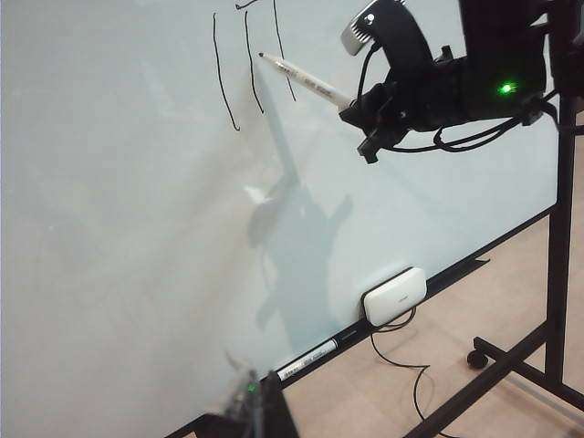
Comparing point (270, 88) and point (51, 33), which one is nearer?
point (51, 33)

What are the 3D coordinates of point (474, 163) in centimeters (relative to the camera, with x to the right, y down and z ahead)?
(31.9, -10.3, 76.2)

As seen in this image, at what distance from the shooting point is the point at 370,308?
2.265ft

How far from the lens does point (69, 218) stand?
446mm

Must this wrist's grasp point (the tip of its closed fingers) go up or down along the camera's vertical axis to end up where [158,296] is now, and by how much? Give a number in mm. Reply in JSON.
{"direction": "down", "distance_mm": 57}

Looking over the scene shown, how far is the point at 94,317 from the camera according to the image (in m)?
0.49

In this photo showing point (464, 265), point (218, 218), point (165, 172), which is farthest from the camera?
point (464, 265)

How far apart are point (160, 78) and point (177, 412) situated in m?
0.44

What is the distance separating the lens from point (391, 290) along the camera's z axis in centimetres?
69.9

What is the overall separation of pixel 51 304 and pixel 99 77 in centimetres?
25.1

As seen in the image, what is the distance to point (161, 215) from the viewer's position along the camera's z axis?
0.49 meters

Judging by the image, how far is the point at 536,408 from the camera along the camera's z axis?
123.6cm

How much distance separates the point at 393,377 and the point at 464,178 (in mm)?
942

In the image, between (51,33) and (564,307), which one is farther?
(564,307)

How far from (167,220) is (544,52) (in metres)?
0.41

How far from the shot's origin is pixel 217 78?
487mm

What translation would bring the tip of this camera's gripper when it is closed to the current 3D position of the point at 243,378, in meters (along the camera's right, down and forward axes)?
(-0.075, 0.198, 0.524)

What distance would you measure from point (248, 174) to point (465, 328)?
135.6cm

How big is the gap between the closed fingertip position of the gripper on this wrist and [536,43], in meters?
0.34

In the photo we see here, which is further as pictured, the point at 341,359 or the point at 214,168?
the point at 341,359

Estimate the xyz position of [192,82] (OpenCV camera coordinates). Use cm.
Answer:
(-12.3, -15.7, 47.4)

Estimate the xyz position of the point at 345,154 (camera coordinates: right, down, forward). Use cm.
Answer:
(6.7, -9.6, 60.9)

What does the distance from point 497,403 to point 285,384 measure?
0.95 metres

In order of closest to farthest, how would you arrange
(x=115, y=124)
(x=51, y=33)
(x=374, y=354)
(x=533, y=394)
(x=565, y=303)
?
(x=51, y=33) < (x=115, y=124) < (x=565, y=303) < (x=533, y=394) < (x=374, y=354)

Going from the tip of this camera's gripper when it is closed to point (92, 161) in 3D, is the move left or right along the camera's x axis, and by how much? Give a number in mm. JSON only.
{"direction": "left", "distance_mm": 211}

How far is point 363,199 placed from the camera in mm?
648

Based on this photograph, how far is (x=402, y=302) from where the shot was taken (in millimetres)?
710
